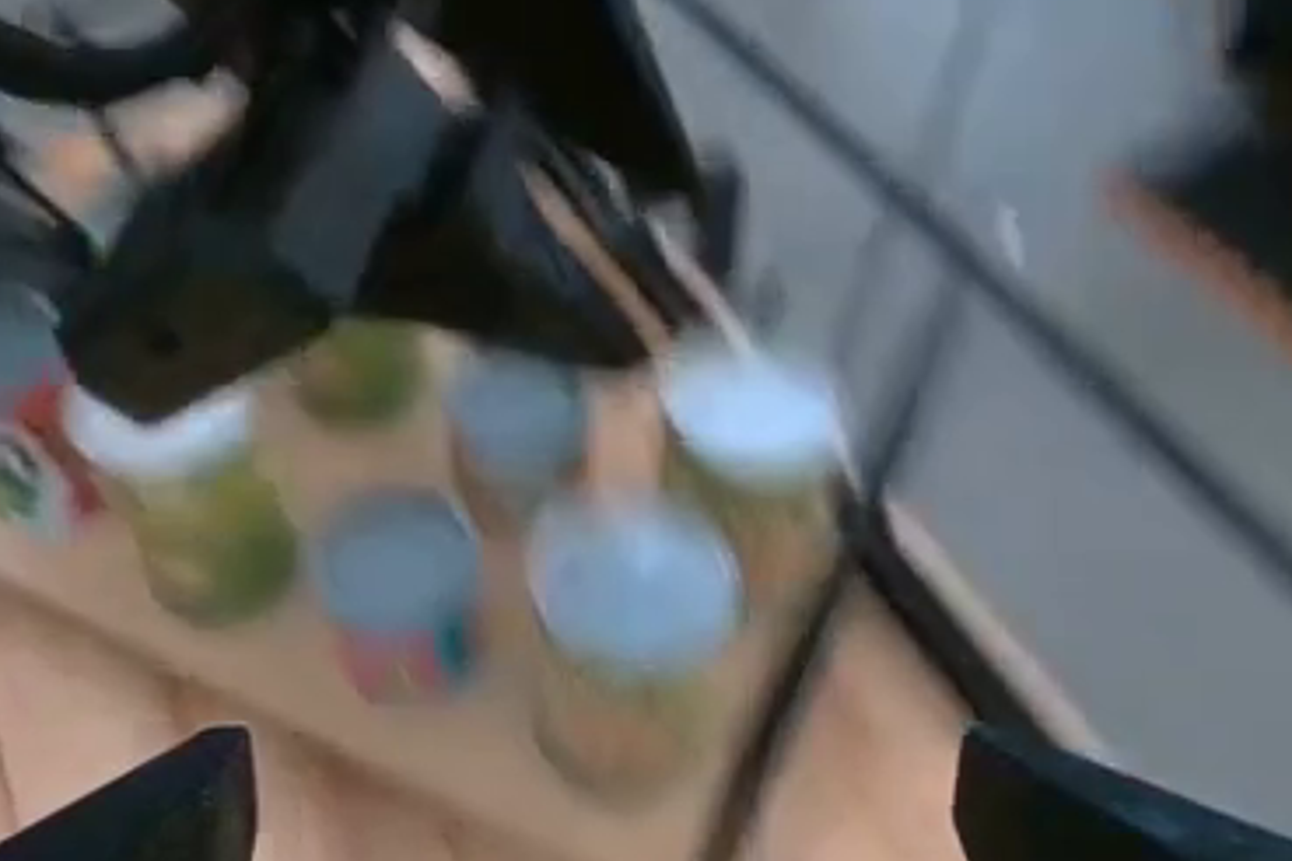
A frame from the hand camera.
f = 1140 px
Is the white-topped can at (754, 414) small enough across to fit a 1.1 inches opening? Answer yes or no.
no

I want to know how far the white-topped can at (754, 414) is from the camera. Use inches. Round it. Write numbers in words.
sixteen inches

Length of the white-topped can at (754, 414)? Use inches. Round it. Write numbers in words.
four inches

